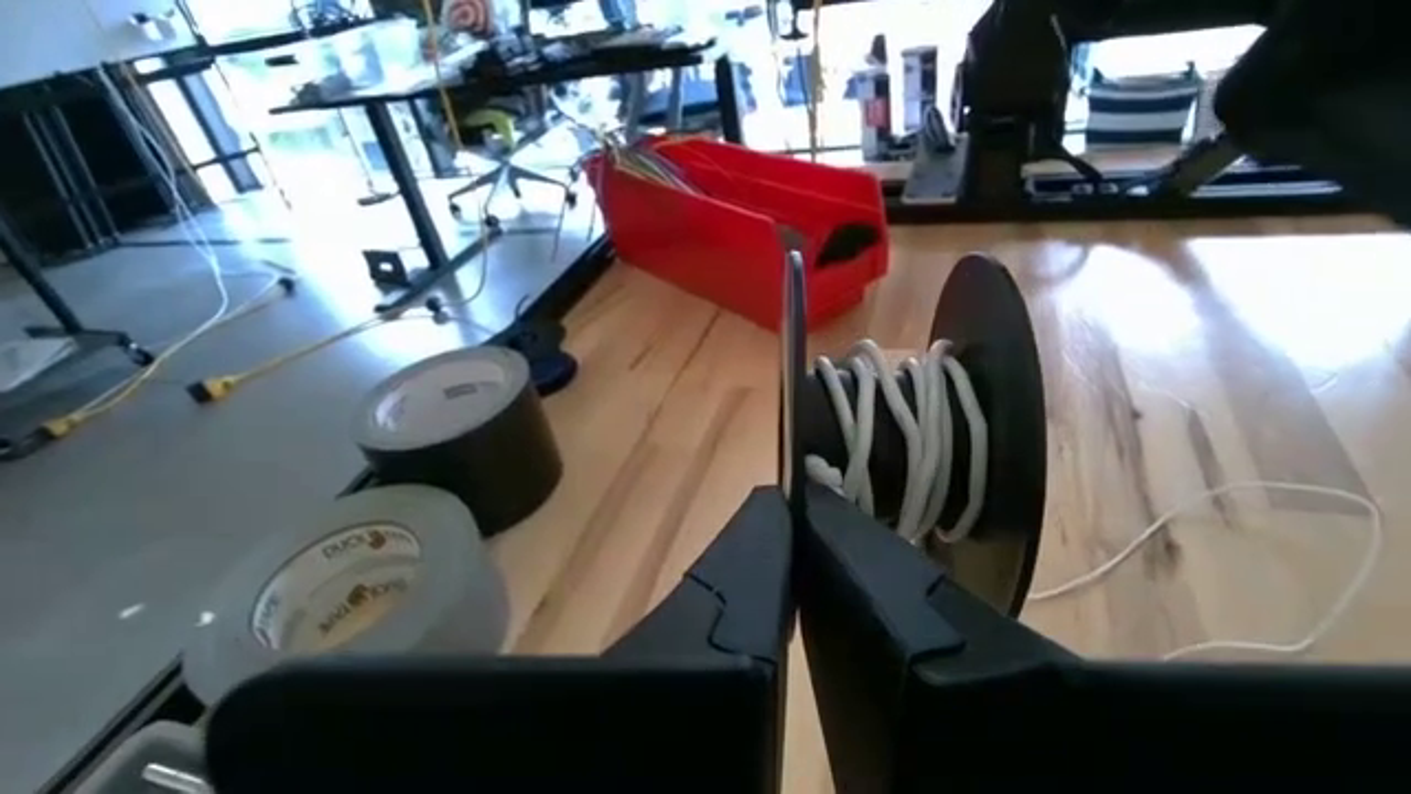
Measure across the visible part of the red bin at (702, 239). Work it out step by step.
Physical span ≈ 14.1 cm
Edge pixels: (718, 304), (751, 150)
Apparent span = √((751 - 718)² + (304 - 150)²) = 157 px
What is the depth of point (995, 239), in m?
0.65
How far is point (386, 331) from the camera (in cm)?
265.9
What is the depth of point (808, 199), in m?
0.58
